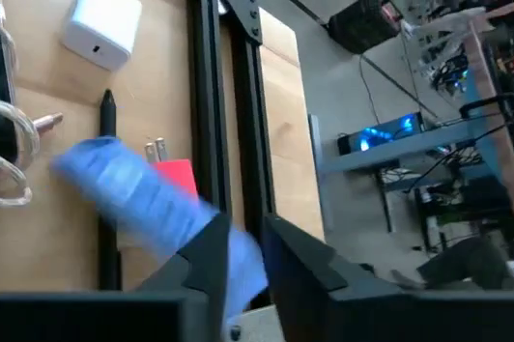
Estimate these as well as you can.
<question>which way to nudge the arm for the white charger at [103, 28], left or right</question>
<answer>left</answer>
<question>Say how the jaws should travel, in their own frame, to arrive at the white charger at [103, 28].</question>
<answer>8.1 centimetres to the left, 7.2 centimetres up, 10.9 centimetres forward</answer>
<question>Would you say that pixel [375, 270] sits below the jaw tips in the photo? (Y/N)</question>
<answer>Y</answer>
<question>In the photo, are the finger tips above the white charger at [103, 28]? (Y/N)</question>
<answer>N</answer>
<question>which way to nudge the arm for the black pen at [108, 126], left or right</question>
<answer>left</answer>
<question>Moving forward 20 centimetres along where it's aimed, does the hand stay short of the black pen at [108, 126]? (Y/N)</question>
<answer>N</answer>
